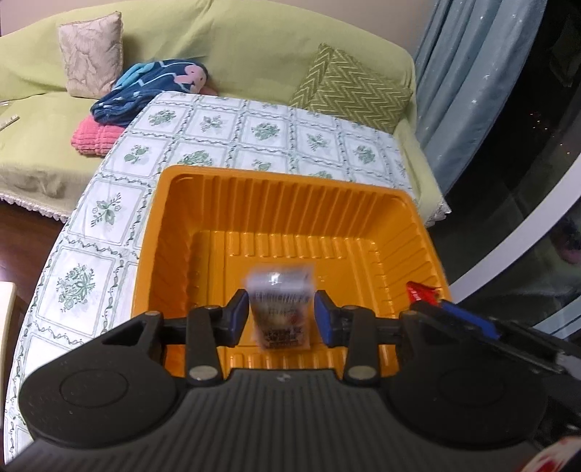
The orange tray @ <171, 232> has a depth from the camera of 0.22 meters.
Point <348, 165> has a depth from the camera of 0.41 meters.
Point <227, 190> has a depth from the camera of 0.26 meters.
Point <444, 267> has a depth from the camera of 1.17 meters.
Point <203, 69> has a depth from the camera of 0.90 meters.
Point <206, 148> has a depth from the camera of 0.36 meters.
